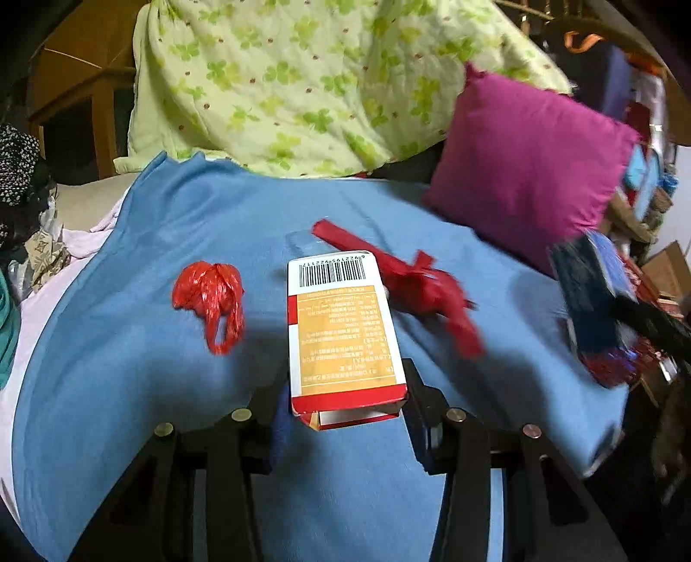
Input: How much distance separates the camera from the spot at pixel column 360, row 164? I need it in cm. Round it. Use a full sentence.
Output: The range from the camera to the spot at pixel column 360, row 164 is 79 centimeters.
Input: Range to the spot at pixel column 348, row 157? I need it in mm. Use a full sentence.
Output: The camera sees the spot at pixel column 348, row 157 at a depth of 763 millimeters.
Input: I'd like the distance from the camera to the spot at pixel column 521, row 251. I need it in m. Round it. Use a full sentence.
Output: The spot at pixel column 521, row 251 sits 0.42 meters from the camera.
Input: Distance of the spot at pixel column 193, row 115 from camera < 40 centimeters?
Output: No.
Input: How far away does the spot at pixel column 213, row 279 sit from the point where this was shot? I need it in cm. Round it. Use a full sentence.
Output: The depth of the spot at pixel column 213, row 279 is 24 centimeters.
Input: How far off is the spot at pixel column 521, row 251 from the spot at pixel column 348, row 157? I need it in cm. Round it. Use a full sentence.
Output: The distance from the spot at pixel column 348, row 157 to the spot at pixel column 521, row 251 is 59 centimeters.
